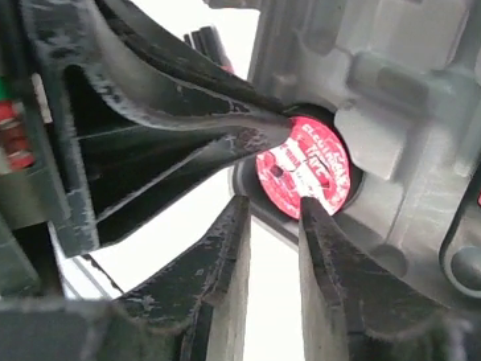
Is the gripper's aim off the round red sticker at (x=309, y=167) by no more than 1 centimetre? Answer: no
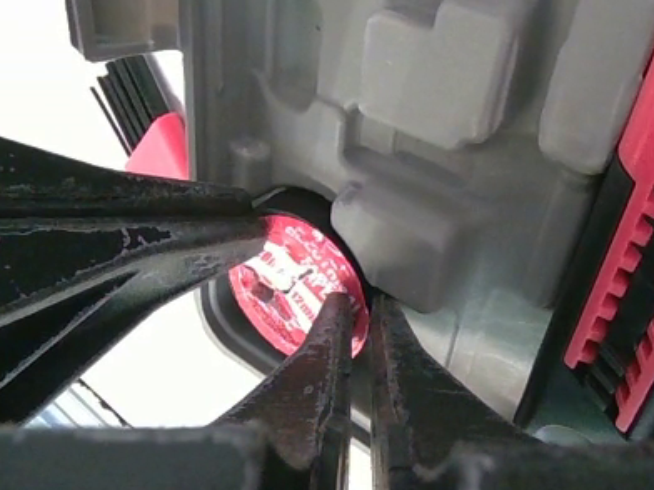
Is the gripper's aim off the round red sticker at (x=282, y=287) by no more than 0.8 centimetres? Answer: no
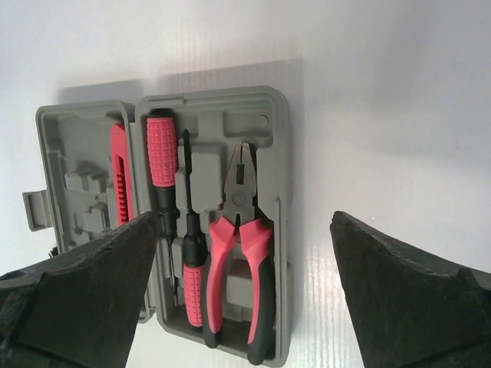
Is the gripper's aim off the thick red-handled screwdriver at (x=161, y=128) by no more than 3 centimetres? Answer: no
